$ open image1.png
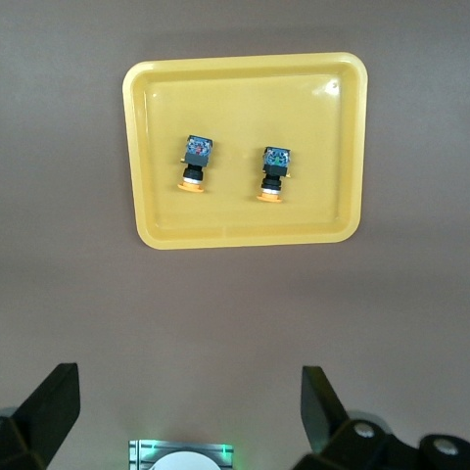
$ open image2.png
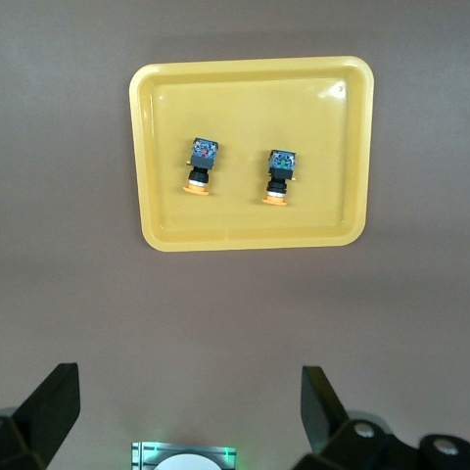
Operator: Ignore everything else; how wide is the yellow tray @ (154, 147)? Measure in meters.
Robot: 0.334 meters.
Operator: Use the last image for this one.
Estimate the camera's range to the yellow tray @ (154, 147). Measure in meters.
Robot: 0.562 meters.
